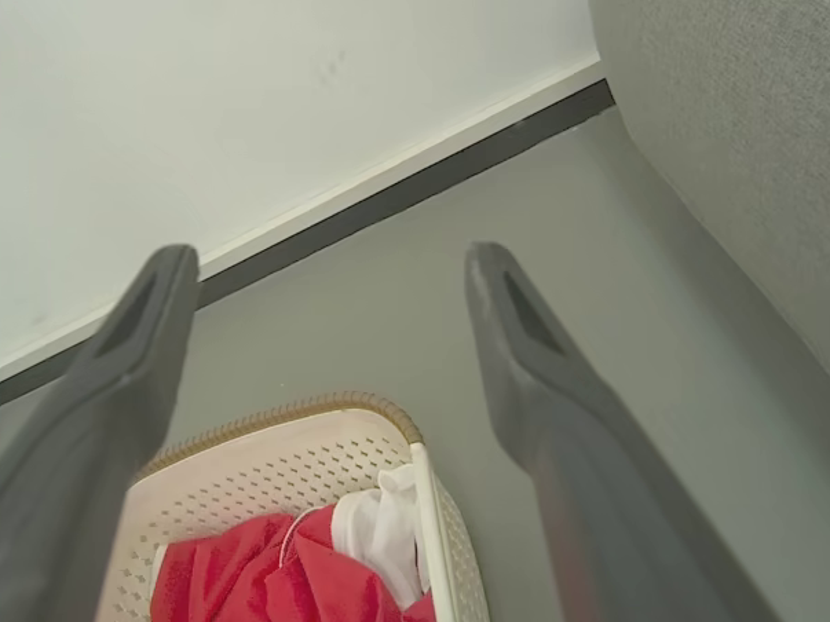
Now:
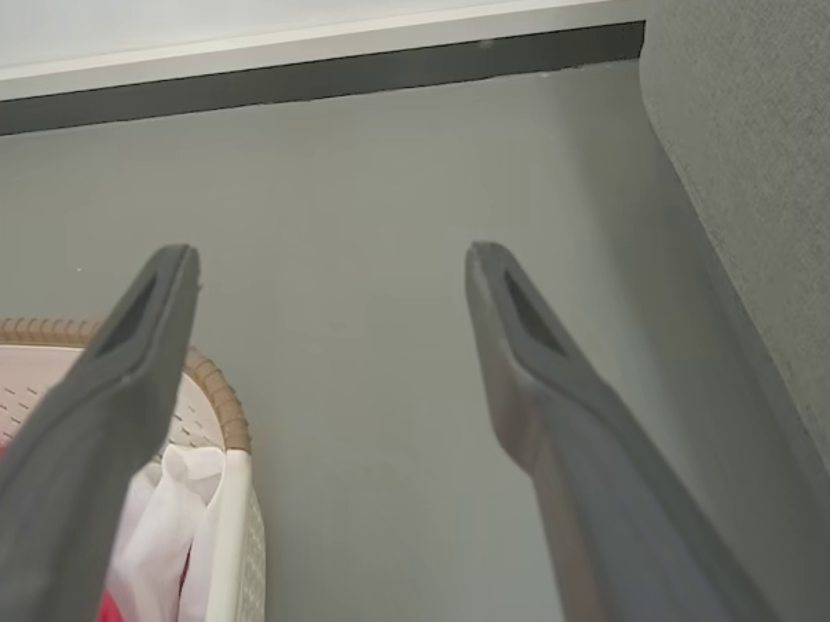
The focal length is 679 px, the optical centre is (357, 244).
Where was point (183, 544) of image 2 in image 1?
[408, 534]
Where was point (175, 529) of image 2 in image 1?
[400, 524]
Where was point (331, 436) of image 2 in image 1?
[490, 444]
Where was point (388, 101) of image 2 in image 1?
[460, 190]
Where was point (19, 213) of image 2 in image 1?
[229, 360]
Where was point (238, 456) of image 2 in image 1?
[417, 448]
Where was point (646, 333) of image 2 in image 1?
[702, 297]
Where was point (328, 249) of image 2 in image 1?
[449, 314]
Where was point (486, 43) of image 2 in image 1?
[516, 124]
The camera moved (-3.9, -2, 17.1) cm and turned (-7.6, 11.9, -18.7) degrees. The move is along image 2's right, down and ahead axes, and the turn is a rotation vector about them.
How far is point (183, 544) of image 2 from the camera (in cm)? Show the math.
In image 1: (408, 534)
Lens distortion: small
With the camera's turn undone = (408, 534) rotated by (7.6, -11.9, 18.7) degrees = (190, 417)
Shift in y = 417 − 544 = -127 px
Pixels from centre = 417 − 244 = 173 px
Depth = (focal length × move down − pixels from centre × move ahead) ÷ shift = (679 × (-2) − 173 × 17.1) ÷ (-127) = (-1358 − 2958.3) ÷ (-127) = -4316.3 ÷ (-127) = 34.0 cm
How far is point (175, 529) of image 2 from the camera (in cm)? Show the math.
In image 1: (400, 524)
Lens distortion: small
With the camera's turn undone = (400, 524) rotated by (7.6, -11.9, 18.7) degrees = (186, 406)
Shift in y = 406 − 529 = -123 px
Pixels from centre = 406 − 244 = 162 px
Depth = (focal length × move down − pixels from centre × move ahead) ÷ shift = (679 × (-2) − 162 × 17.1) ÷ (-123) = (-1358 − 2770.2) ÷ (-123) = -4128.2 ÷ (-123) = 33.6 cm
